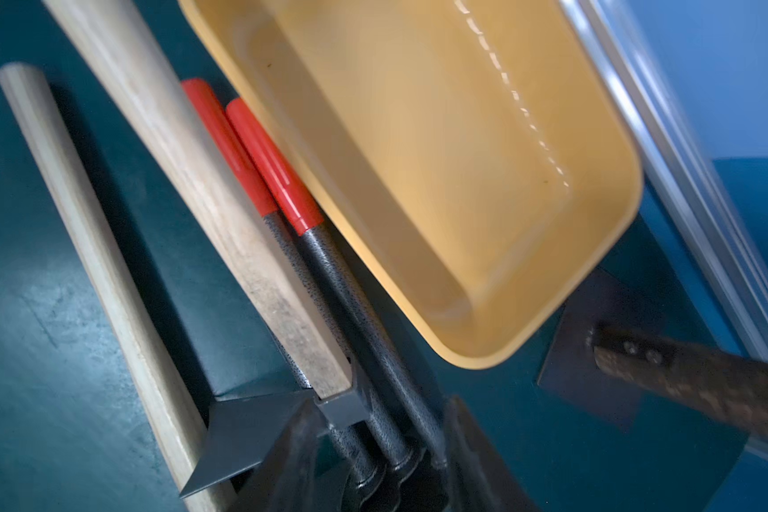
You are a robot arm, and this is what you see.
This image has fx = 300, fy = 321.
### How far should I advance the hand so its fingertips are level with the storage box at (455, 160)? (Unit: cm)
Approximately 25 cm

### How far should I advance the hand so its fingertips are level with the round wooden handle at (86, 220)? (Unit: cm)
Approximately 14 cm

### How much do I need to move up or down, in my own frame, to center the gripper on the storage box at (455, 160)? (Unit: cm)
3 cm up

### For a straight-on approach to the round wooden handle at (86, 220), what lateral and vertical repositioning does the gripper need first? (Unit: cm)
22 cm to the left, then 1 cm up

